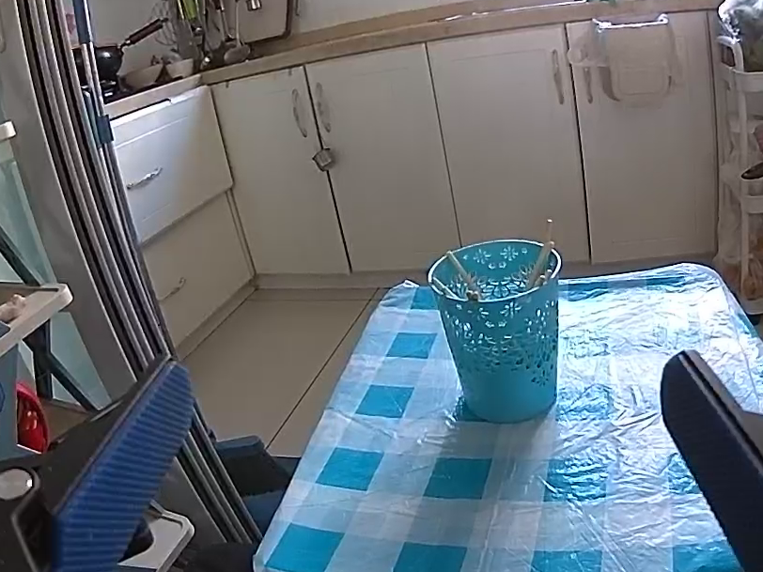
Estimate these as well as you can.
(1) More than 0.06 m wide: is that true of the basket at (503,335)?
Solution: yes
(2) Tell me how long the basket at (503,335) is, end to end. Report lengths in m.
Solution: roughly 0.197 m
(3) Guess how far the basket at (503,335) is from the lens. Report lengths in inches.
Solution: roughly 20.7 in
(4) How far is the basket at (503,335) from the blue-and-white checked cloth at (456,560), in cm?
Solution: roughly 21.1 cm
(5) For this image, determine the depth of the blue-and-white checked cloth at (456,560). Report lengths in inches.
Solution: roughly 16.1 in
